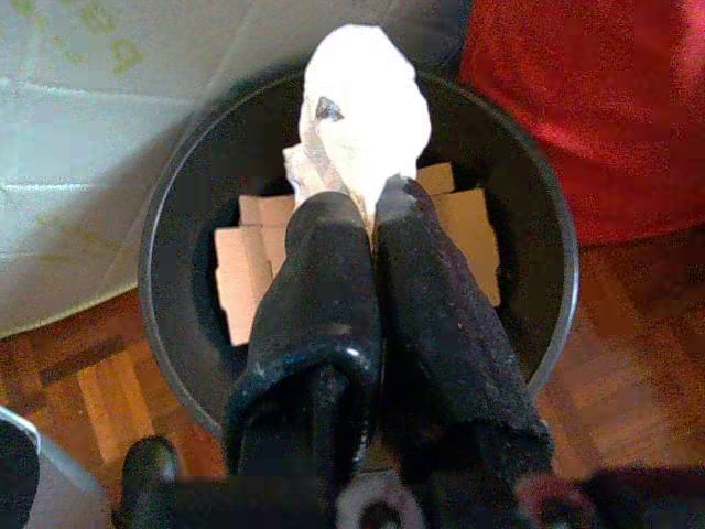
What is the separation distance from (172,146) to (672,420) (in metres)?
0.63

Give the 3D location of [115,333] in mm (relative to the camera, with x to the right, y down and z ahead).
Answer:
(-303, 95, 568)

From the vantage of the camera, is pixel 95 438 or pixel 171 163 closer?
pixel 171 163

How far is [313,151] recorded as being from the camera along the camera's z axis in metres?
0.10

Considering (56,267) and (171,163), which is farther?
(56,267)

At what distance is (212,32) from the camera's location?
0.789 ft

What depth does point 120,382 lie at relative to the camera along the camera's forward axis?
0.57 m

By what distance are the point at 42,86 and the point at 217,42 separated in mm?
91

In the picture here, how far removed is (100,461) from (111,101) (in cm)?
50.7

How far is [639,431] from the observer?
54.6 centimetres

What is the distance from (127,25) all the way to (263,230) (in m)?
0.17

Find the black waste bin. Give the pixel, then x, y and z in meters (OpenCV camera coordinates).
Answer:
(166, 220), at (-0.122, -0.025, 0.293)

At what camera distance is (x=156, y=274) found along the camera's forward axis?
29.1cm

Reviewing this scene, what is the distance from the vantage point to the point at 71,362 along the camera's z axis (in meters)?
0.58

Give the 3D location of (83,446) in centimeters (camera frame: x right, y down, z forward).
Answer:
(-34.9, 24.3, 57.5)

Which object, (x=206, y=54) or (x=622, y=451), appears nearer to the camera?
(x=206, y=54)

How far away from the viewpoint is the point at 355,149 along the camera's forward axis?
0.308 ft

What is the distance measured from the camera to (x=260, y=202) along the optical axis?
0.36m
